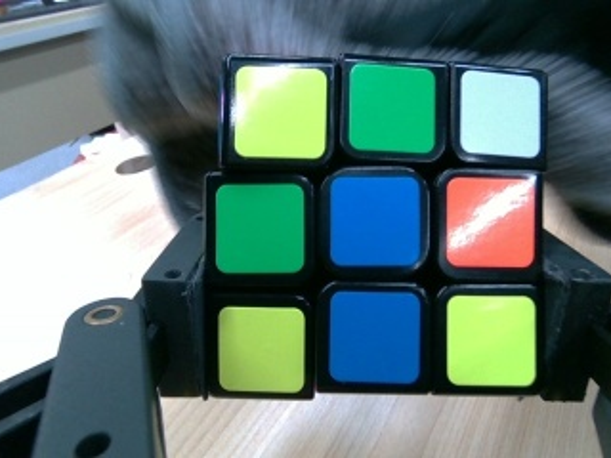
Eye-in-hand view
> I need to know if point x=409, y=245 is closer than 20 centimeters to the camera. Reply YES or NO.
YES
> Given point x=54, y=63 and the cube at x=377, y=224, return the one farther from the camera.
point x=54, y=63
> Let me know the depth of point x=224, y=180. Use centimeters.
approx. 7.8 centimeters
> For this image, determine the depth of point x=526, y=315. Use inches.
approx. 3.0 inches
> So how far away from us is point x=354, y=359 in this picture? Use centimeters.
approx. 7.9 centimeters
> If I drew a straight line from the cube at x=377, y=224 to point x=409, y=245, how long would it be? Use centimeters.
approx. 0.7 centimeters
